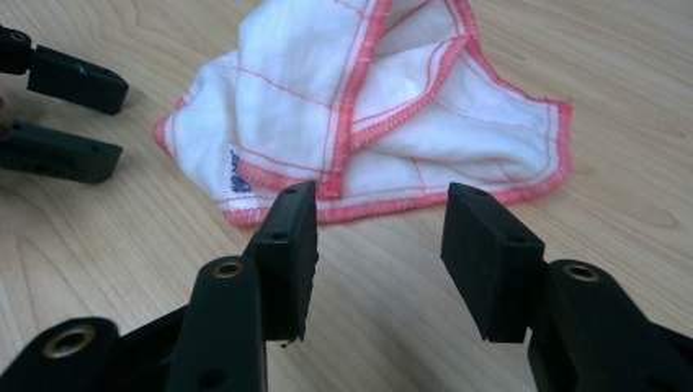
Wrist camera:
- Tell me how far into the scene pixel (283, 170) sits, measured from the camera. Use m. Roughly is fine. Just the number.
= 0.16
- Tell me how far into the scene pixel (626, 239) sits, measured from the camera. Use m. Roughly is fine. Just the number.
= 0.16
- Tell me how far into the scene pixel (111, 123) sits, measured from the camera. Use m. Roughly is fine. Just the number.
= 0.20
- Tell me how far into the scene pixel (664, 273) sits, measured from the camera. Use m. Roughly is fine. Just the number.
= 0.16
- Tell me how far into the scene pixel (167, 40) sits, measured from the camera. Use m. Roughly is fine. Just the number.
= 0.24
- Tell me how far into the scene pixel (288, 252) sits, measured from the camera. Use m. Roughly is fine. Just the number.
= 0.07
- Distance of pixel (249, 118) from the lens? Use m. Roughly is fine. Just the number.
= 0.16
